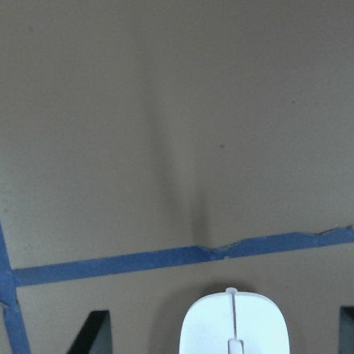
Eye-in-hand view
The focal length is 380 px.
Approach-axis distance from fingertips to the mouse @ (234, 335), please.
2.4 cm
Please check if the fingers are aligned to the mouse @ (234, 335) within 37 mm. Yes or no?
Yes
